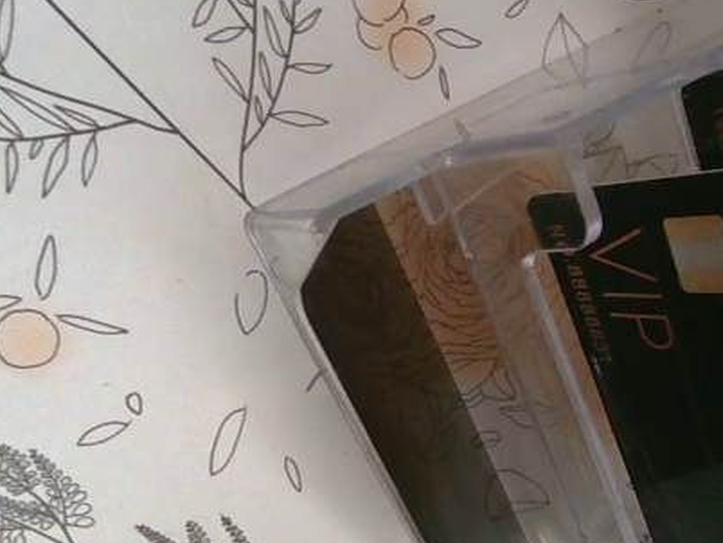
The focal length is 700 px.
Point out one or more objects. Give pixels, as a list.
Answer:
- clear plastic stand (457, 178)

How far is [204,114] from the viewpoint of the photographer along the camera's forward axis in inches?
4.48

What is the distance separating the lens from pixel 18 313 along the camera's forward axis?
0.365ft

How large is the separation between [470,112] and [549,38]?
2.3 centimetres

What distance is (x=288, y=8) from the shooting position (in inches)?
4.51

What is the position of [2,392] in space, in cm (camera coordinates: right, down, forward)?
(-5.4, 1.9, 11.2)

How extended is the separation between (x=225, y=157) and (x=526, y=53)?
56mm

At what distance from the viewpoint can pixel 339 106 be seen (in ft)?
0.390

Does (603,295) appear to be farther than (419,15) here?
No

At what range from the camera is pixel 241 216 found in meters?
0.118

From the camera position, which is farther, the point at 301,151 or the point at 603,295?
the point at 301,151

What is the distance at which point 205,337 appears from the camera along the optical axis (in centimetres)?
11.9

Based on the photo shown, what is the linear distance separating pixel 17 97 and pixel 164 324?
39 millimetres

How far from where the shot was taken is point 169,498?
0.122m

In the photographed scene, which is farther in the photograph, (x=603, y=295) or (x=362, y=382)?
(x=362, y=382)

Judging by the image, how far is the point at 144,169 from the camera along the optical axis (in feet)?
0.370

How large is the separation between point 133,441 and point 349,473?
0.125 feet

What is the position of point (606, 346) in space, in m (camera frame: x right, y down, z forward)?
(0.037, 0.011, 0.101)
